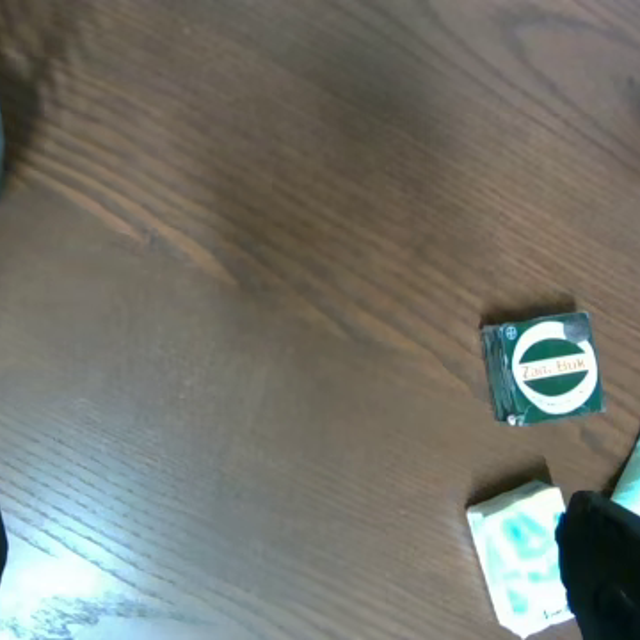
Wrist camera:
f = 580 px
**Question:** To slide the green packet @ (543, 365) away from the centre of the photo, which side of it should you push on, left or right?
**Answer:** left

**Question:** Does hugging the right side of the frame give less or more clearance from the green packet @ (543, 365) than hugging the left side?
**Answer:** less

